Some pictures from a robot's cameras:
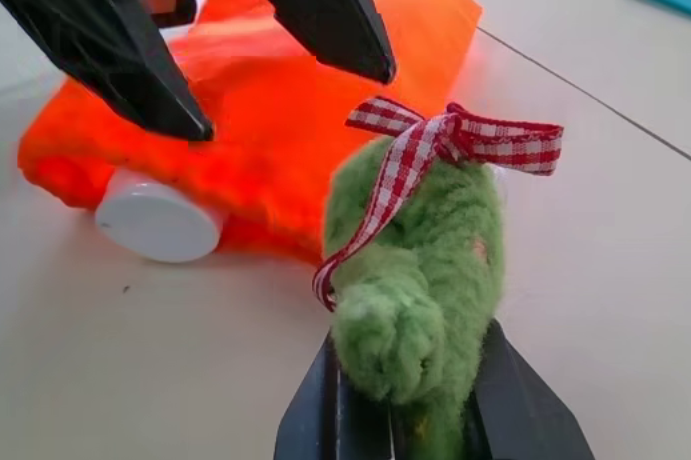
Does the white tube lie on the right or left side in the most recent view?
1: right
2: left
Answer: 2
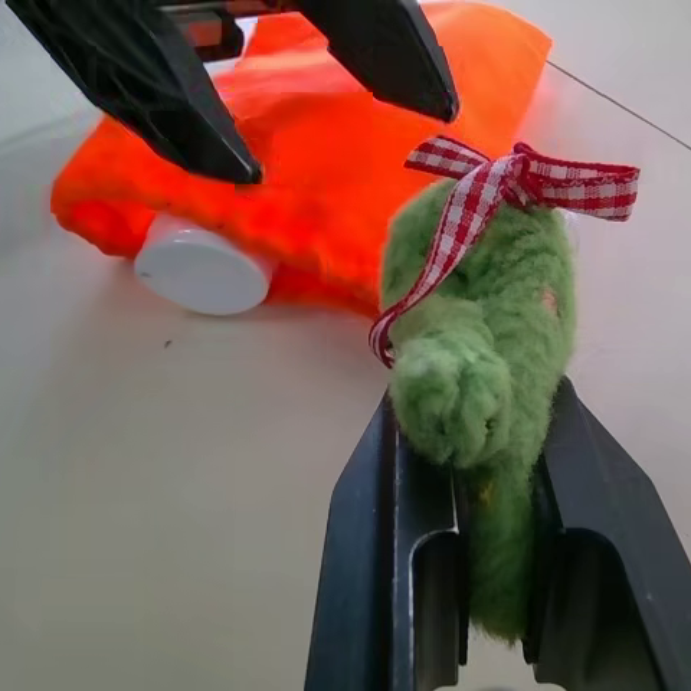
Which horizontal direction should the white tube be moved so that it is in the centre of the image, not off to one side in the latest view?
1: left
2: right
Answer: 2
